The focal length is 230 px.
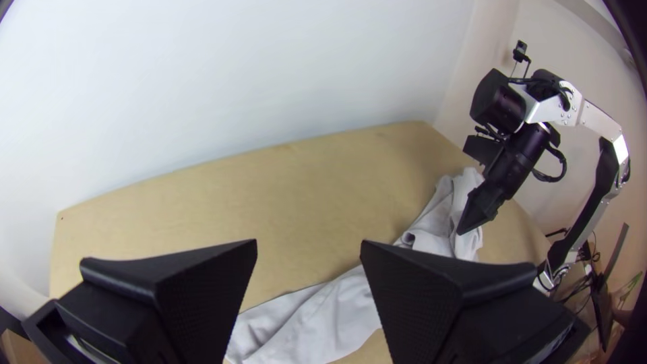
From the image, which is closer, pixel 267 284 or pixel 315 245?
pixel 267 284

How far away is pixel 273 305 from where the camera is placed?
288 mm

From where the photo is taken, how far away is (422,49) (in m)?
0.632

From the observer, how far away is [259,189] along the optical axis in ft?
1.458

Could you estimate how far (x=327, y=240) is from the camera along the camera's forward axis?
382 mm

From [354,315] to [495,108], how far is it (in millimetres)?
300

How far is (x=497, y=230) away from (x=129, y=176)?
88.6 centimetres

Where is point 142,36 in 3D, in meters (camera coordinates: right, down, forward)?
(-0.272, -0.244, 0.248)

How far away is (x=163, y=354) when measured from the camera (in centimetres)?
3.5

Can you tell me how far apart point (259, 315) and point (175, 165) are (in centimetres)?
36.3

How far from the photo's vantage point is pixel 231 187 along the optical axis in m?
0.435

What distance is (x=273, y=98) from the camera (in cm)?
49.2

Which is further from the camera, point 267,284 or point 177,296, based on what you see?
point 267,284

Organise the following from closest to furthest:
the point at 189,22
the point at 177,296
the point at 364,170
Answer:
the point at 177,296, the point at 189,22, the point at 364,170

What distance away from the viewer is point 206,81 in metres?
0.380

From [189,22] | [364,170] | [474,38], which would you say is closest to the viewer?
[189,22]

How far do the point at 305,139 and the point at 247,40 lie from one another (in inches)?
12.57

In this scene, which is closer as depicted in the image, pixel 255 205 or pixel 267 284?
pixel 267 284

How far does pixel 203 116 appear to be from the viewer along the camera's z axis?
42.4 centimetres

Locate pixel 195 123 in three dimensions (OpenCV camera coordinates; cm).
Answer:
(-23.0, -12.3, 42.2)

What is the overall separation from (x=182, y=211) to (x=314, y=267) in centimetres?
25.2

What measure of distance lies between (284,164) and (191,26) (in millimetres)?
344

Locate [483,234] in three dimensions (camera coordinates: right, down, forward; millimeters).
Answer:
(419, 122, 435)
